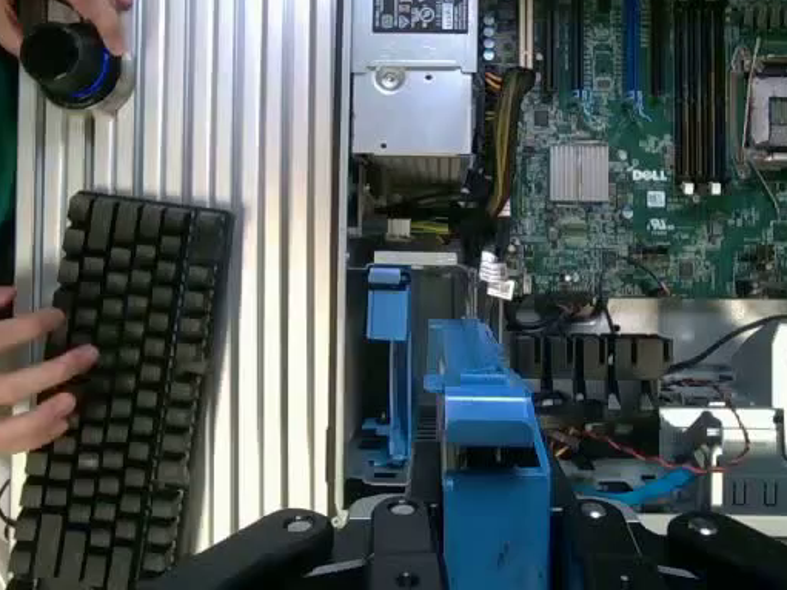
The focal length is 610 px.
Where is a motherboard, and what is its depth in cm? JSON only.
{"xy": [710, 147], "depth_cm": 45.2}
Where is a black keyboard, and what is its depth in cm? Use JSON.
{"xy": [144, 265], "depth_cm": 44.3}
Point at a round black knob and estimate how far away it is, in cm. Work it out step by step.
Pixel: (63, 54)
Edge pixels: (42, 85), (99, 38)
Apparent size = √((99 - 42)² + (85 - 38)²) = 74 px
Actual size ≈ 5.3 cm
Depth = focal length · actual size / apparent size = 610 · 5.3 / 74 = 43.7 cm
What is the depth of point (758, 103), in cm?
45.4
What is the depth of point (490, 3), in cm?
45.6
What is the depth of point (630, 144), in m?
0.455
